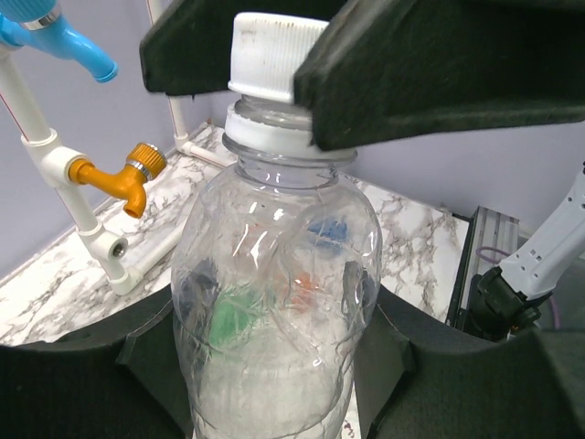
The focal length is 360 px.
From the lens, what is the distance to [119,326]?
0.265 ft

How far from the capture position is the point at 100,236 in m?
0.49

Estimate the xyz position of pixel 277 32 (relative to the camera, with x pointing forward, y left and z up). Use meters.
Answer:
(0.066, 0.003, 0.035)

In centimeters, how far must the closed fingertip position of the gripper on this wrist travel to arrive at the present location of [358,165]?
79.9

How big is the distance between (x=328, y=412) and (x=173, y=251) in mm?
640

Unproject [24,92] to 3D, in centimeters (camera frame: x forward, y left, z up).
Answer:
(33.8, 25.9, 12.5)

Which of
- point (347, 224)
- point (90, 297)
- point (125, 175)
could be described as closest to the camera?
point (347, 224)

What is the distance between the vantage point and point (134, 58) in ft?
2.29

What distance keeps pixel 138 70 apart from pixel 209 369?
778 mm

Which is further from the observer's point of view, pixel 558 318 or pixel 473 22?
pixel 558 318

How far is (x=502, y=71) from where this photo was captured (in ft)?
0.25

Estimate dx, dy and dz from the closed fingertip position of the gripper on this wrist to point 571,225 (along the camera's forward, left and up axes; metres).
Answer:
(0.275, -0.338, 0.017)

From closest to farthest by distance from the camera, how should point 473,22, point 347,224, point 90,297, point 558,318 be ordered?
point 473,22 → point 347,224 → point 90,297 → point 558,318

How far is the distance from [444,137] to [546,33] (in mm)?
757

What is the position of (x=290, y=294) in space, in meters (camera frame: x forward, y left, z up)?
(0.081, 0.001, -0.016)

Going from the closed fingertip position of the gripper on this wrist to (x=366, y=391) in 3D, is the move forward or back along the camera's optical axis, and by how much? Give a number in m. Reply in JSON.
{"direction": "back", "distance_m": 0.050}

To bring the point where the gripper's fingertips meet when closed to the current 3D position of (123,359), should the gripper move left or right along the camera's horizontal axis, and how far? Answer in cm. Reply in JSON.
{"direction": "left", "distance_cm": 2.6}

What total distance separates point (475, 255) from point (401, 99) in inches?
30.23

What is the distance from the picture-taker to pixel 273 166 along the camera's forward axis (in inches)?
3.23

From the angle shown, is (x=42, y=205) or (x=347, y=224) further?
(x=42, y=205)

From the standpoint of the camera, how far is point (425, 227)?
78.9 centimetres

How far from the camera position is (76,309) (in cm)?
59.4

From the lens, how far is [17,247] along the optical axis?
632mm

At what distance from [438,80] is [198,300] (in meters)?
0.07

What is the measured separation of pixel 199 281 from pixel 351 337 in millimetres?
41

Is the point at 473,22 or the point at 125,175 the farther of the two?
the point at 125,175

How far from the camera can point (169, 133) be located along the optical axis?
880 mm
